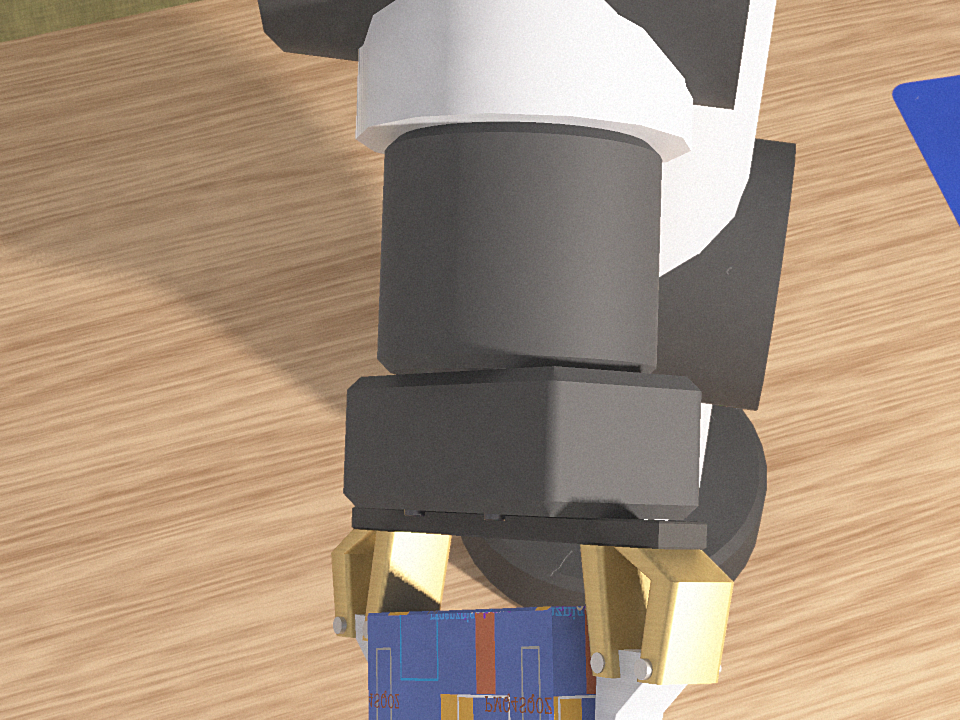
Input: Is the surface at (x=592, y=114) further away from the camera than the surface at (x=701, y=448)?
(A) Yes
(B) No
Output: B
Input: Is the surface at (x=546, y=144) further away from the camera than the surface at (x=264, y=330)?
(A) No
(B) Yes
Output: A
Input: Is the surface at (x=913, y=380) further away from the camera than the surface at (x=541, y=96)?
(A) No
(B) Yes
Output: B
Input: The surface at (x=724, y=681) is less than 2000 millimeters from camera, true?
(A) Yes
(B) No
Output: A
